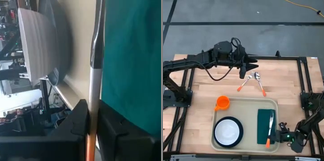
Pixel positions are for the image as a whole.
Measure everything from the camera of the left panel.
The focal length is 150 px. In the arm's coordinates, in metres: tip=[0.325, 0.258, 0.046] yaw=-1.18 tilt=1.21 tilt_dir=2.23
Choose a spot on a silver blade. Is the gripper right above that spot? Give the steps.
Silver blade: at (95, 53)
Where the gripper would land: (138, 91)
Offset right in the image: about 0.009 m, after correcting for the viewing angle (in raw pixels, the point is left of the landing spot)
Offset up in the image: about 0.046 m
Image right, in the arm's axes = (cos(yaw), sin(yaw)) = (cos(-1.18), sin(-1.18)) = (0.381, -0.925)
Image up, in the arm's axes = (-sin(yaw), cos(yaw)) = (0.925, 0.381)
Move = offset right * image right + offset up * image up = 0.009 * (0.381, -0.925) + 0.046 * (0.925, 0.381) = (0.046, 0.009) m
Goal = tip + move = (0.325, 0.258) + (0.046, 0.009) = (0.371, 0.267) m
Length of the move = sqrt(0.046^2 + 0.009^2) = 0.047 m
Lined up (within 0.02 m)? 0.047 >= 0.02, so no
